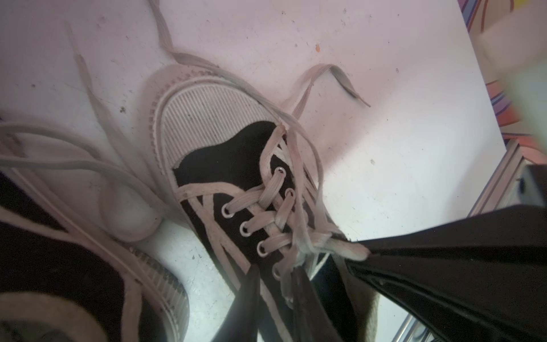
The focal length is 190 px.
The spot at [405, 328] vs the spot at [314, 134]: is the first one nearer the camera? No
Hey, which is nearer the camera, the spot at [152, 56] or the spot at [399, 282]? The spot at [399, 282]
Estimate depth: the spot at [334, 28]. I need it in inches. Around 8.4 inches
How far apart, point to point, are the spot at [405, 328] and the spot at [314, 134] in inches? Around 10.2 inches
